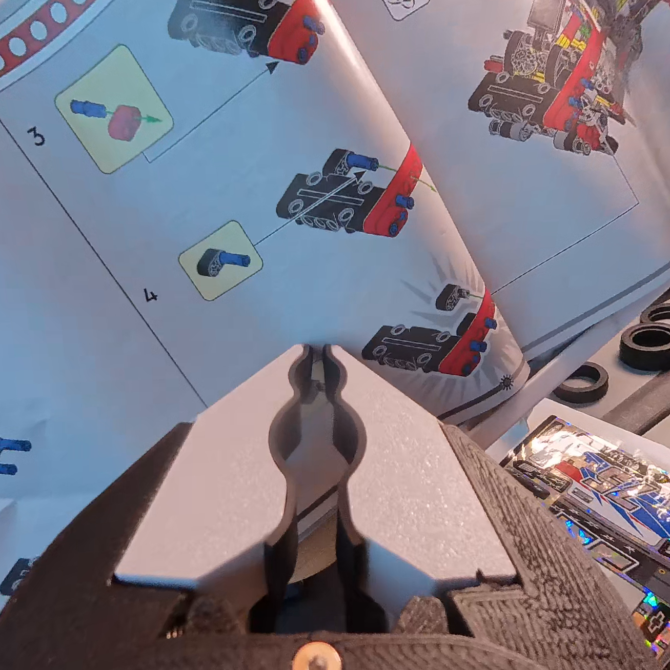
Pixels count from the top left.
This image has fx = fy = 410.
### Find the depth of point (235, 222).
About 140 mm.

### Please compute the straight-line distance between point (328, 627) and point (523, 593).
About 274 mm.

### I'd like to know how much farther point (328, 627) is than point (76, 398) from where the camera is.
About 137 mm.

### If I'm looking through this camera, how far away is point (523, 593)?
About 59 mm.

